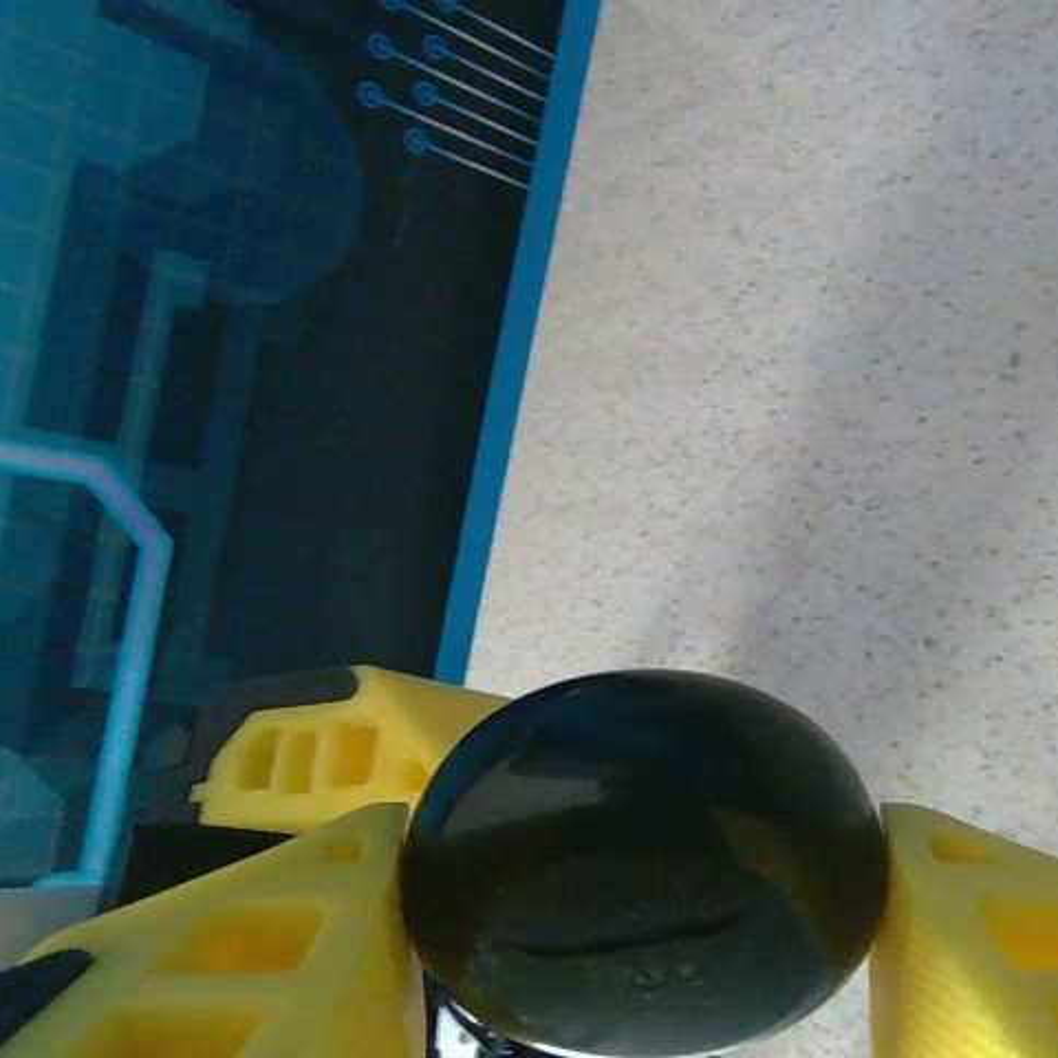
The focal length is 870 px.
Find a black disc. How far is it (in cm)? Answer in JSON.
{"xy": [644, 858], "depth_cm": 7.5}
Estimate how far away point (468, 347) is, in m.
0.696
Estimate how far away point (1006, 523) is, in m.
0.297
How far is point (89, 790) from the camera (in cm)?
57.8
